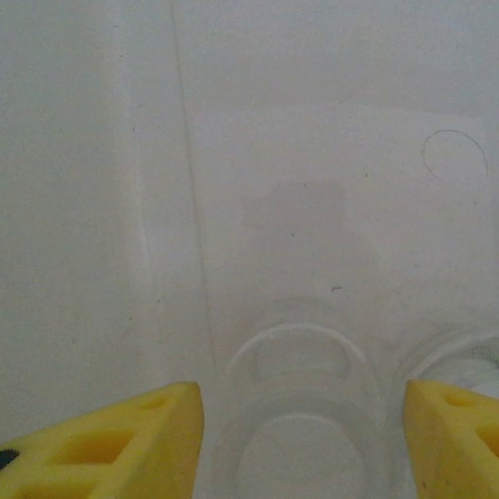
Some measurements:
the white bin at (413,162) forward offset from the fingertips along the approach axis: 82 millimetres
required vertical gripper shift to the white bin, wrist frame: Up 32 millimetres
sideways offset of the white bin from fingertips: Right 41 millimetres
